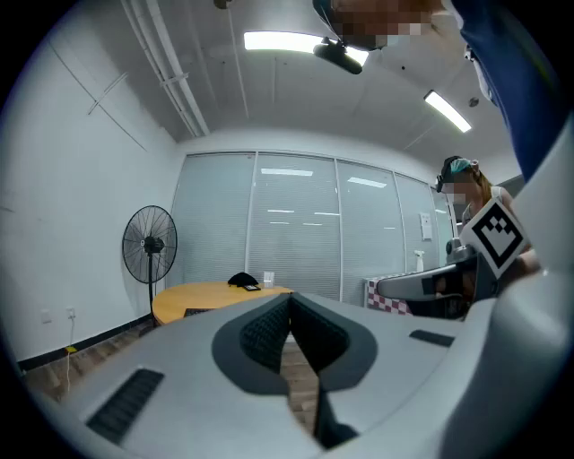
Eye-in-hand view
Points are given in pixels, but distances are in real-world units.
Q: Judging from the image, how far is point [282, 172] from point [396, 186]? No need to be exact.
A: Approximately 190 cm.
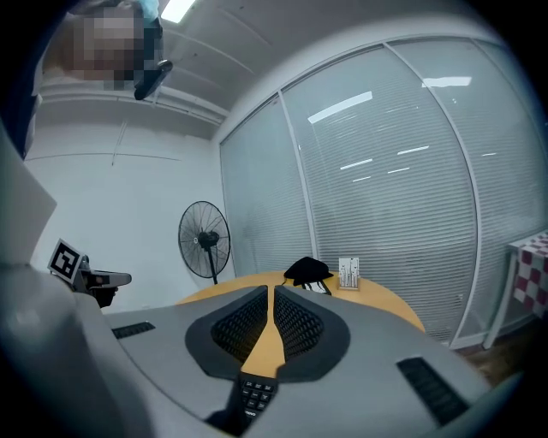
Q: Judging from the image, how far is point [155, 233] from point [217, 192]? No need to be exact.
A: Approximately 89 cm.
